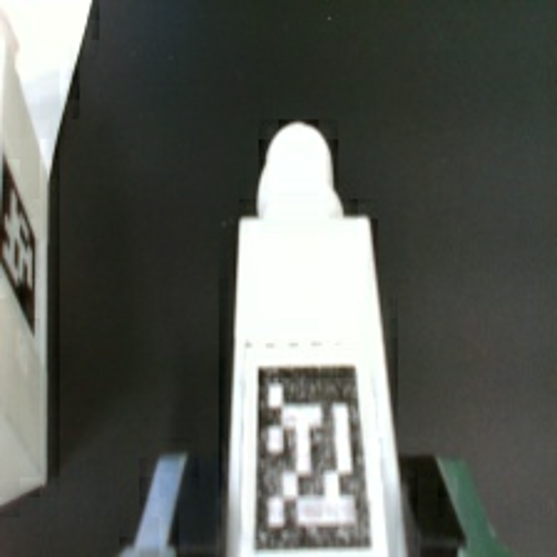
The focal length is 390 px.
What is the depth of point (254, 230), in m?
0.080
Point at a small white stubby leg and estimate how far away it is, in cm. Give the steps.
Location: (307, 324)
Endpoints: (234, 339), (381, 339)
Span in pixels = 381 - 234 = 147 px
True span ≈ 2.7 cm
Depth = focal length · true span / span in pixels = 390 · 2.7 / 147 = 7.2 cm
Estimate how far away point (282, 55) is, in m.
0.159
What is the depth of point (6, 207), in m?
0.096
